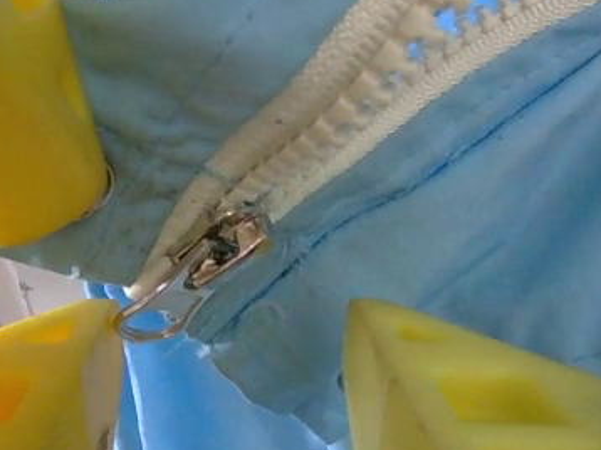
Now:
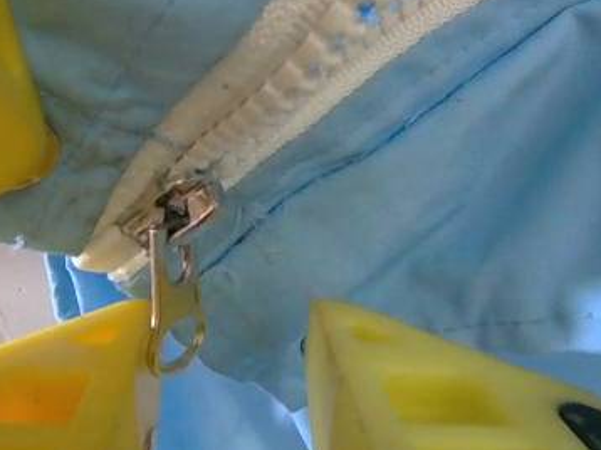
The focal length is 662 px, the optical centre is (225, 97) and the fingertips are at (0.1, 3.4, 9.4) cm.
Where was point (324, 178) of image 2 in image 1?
[367, 213]
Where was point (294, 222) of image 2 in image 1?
[337, 256]
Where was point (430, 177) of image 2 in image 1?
[466, 210]
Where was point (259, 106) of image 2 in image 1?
[311, 141]
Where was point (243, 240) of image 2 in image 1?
[287, 273]
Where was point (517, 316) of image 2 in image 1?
[559, 352]
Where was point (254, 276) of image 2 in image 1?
[297, 309]
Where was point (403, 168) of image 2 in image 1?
[444, 205]
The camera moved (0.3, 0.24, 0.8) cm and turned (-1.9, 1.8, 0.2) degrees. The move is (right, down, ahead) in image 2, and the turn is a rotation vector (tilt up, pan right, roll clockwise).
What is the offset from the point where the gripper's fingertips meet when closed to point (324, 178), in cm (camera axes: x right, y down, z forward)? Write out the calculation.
In image 1: (367, 213)
Lens distortion: too large to triangulate
Estimated depth ≈ 11.1 cm
Right of the camera = (x - centre x) · depth / focal length = (324 - 225) · 11.1 / 662 = 1.7 cm
Down from the camera = (y - centre y) · depth / focal length = (178 - 97) · 11.1 / 662 = 1.4 cm
From the fingertips = (right, down, depth) - fingertips = (1.7, 1.4, 11.1) - (0.1, 3.4, 9.4) = (1.6, -2.0, 1.7) cm
If I closed now, would that point be between the fingertips? no
